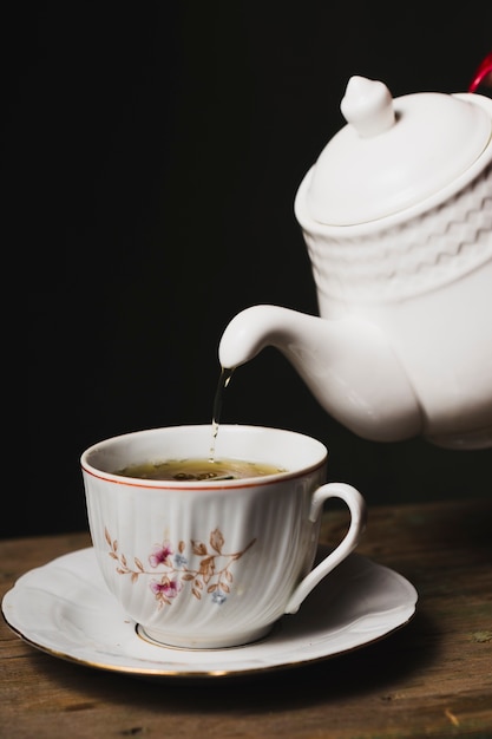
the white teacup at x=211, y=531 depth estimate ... 582 millimetres
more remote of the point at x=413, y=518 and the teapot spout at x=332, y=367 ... The point at x=413, y=518
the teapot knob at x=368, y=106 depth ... 634 millimetres
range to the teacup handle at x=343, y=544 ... 604 millimetres
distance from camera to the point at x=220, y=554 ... 585 millimetres
